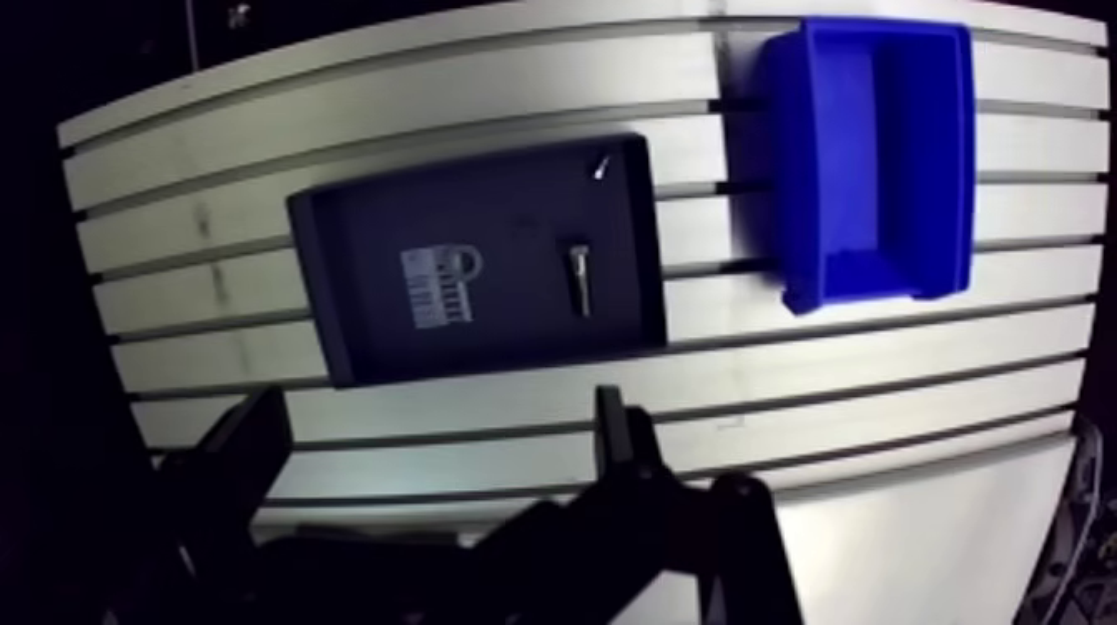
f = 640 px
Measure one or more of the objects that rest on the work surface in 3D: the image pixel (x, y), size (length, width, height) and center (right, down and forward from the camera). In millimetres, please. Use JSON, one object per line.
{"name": "blue plastic bin", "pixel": [873, 118], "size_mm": [162, 109, 74], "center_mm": [178, -85, 328]}

